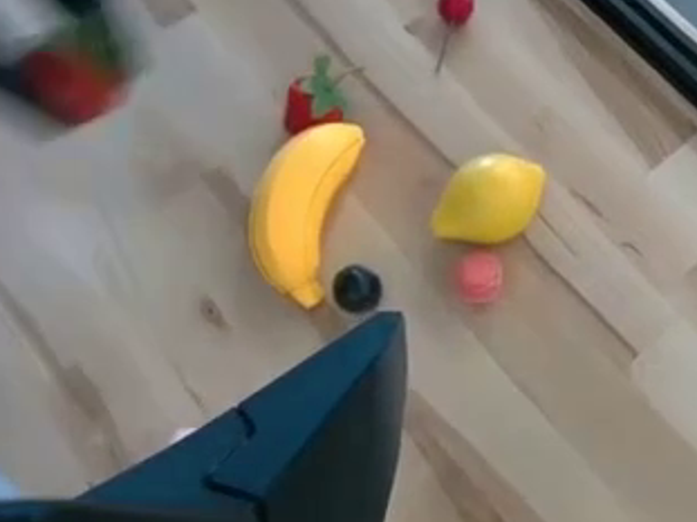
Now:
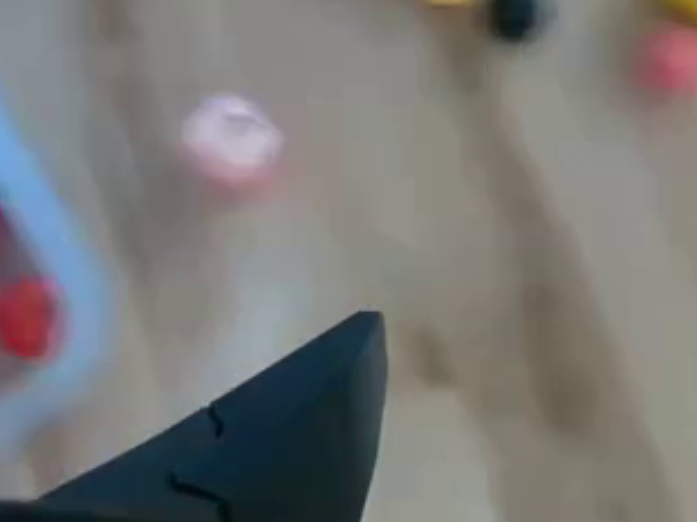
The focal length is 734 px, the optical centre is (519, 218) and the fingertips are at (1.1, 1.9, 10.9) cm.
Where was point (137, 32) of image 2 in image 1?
[106, 408]
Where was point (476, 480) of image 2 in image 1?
out of view
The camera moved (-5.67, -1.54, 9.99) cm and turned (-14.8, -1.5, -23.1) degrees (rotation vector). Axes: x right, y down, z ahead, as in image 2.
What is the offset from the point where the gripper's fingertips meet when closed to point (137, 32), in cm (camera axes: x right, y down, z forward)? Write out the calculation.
Same point in image 1: (106, 408)
Lens distortion: small, but the point shifts too little to triangulate reliably
Depth ≈ 24.1 cm
Right of the camera ≈ -12.7 cm
Down from the camera ≈ -6.2 cm
From the fingertips = (right, down, depth) - fingertips = (-12.7, -6.2, 24.1) - (1.1, 1.9, 10.9) = (-13.8, -8.1, 13.2) cm
Between the fingers? no
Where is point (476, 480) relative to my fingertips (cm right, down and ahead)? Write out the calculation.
Same point in image 1: out of view, so can't triangulate
Depth ≈ 24.2 cm
Right of the camera = (x - centre x) * depth / focal length = (476 - 519) * 24.2 / 734 = -1.4 cm
Down from the camera = (y - centre y) * depth / focal length = (480 - 218) * 24.2 / 734 = 8.6 cm
From the fingertips = (right, down, depth) - fingertips = (-1.4, 8.6, 24.2) - (1.1, 1.9, 10.9) = (-2.5, 6.7, 13.3) cm
Between the fingers? no
